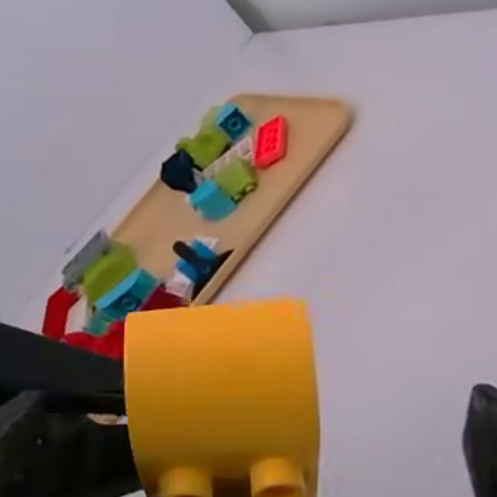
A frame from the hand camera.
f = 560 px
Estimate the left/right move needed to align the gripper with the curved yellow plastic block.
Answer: Left by 0.6 centimetres
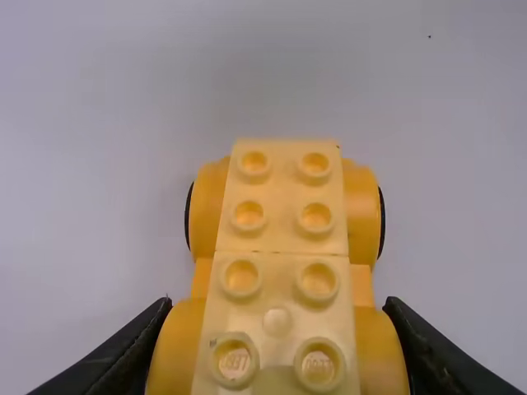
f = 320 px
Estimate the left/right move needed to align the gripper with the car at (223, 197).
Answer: Left by 1.4 centimetres
